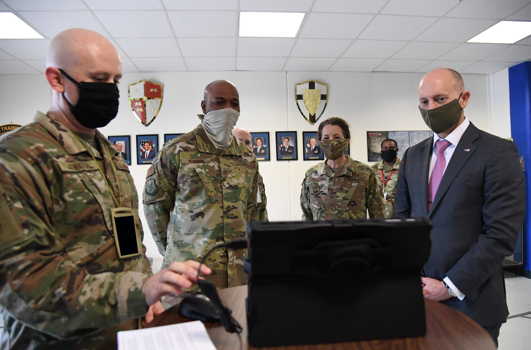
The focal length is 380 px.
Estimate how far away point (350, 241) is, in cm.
63.2
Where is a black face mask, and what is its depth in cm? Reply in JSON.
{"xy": [94, 103], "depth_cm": 90.6}
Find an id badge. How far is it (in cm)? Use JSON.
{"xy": [125, 232], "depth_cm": 90.4}
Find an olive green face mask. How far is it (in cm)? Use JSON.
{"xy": [442, 116], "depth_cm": 123.4}
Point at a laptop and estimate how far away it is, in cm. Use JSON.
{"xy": [335, 280], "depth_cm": 65.8}
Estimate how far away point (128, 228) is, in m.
0.912
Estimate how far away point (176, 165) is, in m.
1.494
